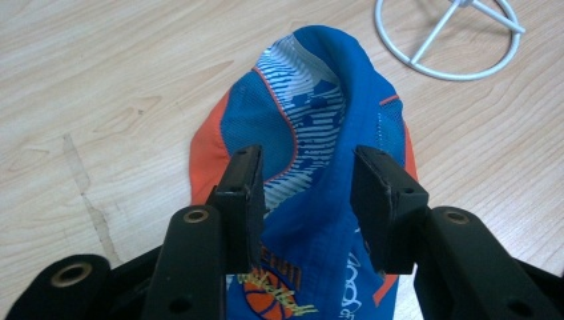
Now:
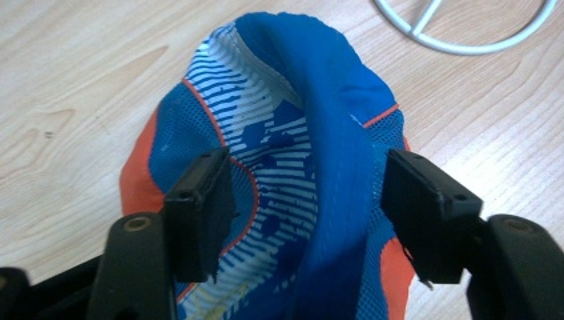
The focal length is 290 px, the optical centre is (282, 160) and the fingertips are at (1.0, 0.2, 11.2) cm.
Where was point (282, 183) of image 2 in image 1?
[316, 136]
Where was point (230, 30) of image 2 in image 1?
[289, 37]
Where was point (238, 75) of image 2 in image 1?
[290, 68]
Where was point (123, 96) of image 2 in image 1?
[197, 90]
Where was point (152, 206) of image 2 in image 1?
[216, 156]
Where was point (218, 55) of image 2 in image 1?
[277, 56]
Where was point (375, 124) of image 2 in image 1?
[382, 103]
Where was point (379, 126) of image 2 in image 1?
[385, 105]
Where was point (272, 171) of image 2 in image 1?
[309, 128]
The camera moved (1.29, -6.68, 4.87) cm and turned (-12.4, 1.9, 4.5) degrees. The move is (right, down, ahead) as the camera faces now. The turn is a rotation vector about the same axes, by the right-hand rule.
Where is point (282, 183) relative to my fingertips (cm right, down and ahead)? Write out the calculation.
Same point in image 1: (316, 136)
Lens distortion: small
Corrected for the turn = (316, 136) rotated by (12.4, -1.9, -4.5) degrees = (303, 68)
Parallax in y = 68 - 183 = -115 px
Pixels from centre = 68 - 160 = -92 px
Depth = (focal length * move down - pixels from centre * move ahead) / parallax = (290 * (-6.68) - (-92) * 4.87) / (-115) = (-1937.2 - (-448.04)) / (-115) = -1489.16 / (-115) = 12.9 cm
Right of the camera = (x - centre x) * depth / focal length = (282 - 282) * 12.9 / 290 = 0.0 cm
Down from the camera = (y - centre y) * depth / focal length = (183 - 160) * 12.9 / 290 = 1.0 cm
From the fingertips = (right, down, depth) - fingertips = (0.0, 1.0, 12.9) - (1.0, 0.2, 11.2) = (-1.0, 0.8, 1.7) cm
Is that point where the fingertips would close? no
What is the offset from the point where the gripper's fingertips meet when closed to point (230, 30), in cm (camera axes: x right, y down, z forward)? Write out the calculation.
Same point in image 1: (289, 37)
Lens distortion: small
Corrected for the turn = (289, 37) rotated by (12.4, -1.9, -4.5) degrees = (266, -46)
Parallax in y = -46 - 30 = -76 px
Pixels from centre = -46 - 160 = -206 px
Depth = (focal length * move down - pixels from centre * move ahead) / parallax = (290 * (-6.68) - (-206) * 4.87) / (-76) = (-1937.2 - (-1003.22)) / (-76) = -933.98 / (-76) = 12.3 cm
Right of the camera = (x - centre x) * depth / focal length = (230 - 282) * 12.3 / 290 = -2.2 cm
Down from the camera = (y - centre y) * depth / focal length = (30 - 160) * 12.3 / 290 = -5.5 cm
From the fingertips = (right, down, depth) - fingertips = (-2.2, -5.5, 12.3) - (1.0, 0.2, 11.2) = (-3.2, -5.7, 1.1) cm
Is that point where the fingertips would close? no
